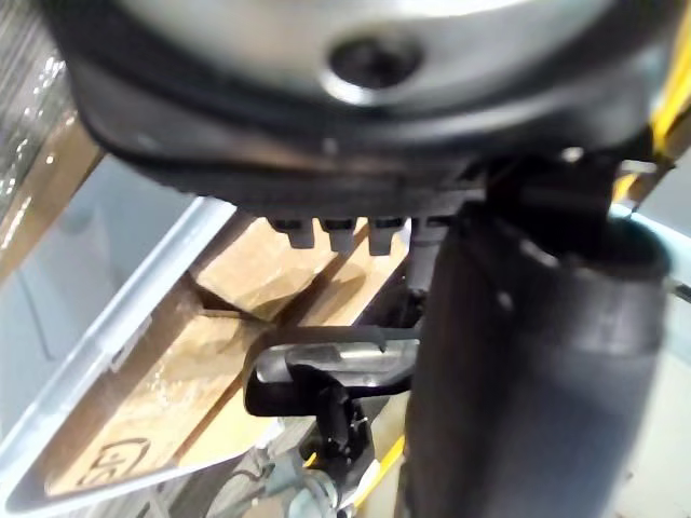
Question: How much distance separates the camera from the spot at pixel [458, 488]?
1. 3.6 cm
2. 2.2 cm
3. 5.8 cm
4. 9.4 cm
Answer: 3.

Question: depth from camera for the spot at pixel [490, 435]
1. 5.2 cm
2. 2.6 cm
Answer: 1.

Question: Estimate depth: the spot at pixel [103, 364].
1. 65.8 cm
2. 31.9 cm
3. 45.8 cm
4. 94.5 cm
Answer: 2.

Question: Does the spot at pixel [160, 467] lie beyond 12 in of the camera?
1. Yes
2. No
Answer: 1.

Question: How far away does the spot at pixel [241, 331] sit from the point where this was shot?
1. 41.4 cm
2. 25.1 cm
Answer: 1.

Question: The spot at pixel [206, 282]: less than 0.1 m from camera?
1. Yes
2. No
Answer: 2.

